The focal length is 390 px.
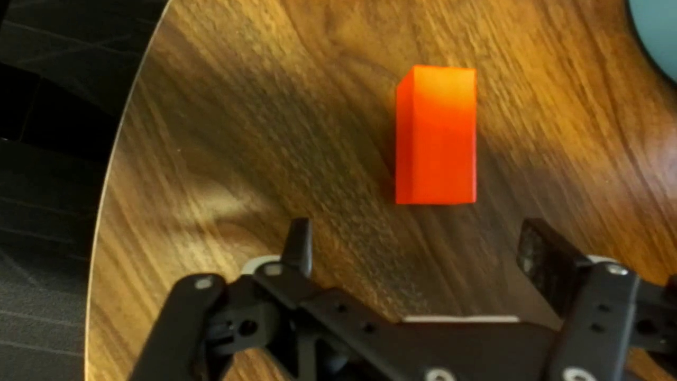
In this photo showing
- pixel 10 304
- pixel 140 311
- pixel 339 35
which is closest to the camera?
pixel 140 311

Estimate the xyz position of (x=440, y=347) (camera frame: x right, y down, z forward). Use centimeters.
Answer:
(2.2, 3.4, 8.6)

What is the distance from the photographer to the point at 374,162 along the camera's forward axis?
19.5 cm

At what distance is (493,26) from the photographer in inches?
8.22

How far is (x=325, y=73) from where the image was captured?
19.4 centimetres

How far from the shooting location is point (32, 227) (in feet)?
3.586

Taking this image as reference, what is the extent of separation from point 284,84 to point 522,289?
6.32 inches

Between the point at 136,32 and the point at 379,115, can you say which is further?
the point at 136,32

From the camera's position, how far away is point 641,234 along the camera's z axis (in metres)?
0.215

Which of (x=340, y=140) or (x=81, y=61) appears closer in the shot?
(x=340, y=140)

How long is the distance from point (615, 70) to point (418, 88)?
0.134 m

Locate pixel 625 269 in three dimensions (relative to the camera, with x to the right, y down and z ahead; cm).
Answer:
(8.5, 2.3, 11.6)

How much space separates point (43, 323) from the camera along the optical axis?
3.567 feet

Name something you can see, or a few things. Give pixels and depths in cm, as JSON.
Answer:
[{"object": "orange block", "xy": [442, 137], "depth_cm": 16.7}]

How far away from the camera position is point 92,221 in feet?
3.676

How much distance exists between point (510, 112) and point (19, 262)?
1343 mm

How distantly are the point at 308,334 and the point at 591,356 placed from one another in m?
0.059

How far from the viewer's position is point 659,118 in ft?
0.726
